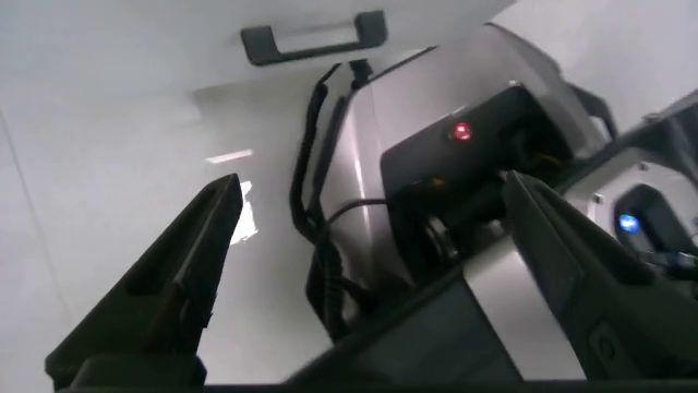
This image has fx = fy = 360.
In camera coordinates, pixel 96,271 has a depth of 58.9 cm.
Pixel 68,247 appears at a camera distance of 57.9 cm.
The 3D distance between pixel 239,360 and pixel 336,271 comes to 34.9 cm.
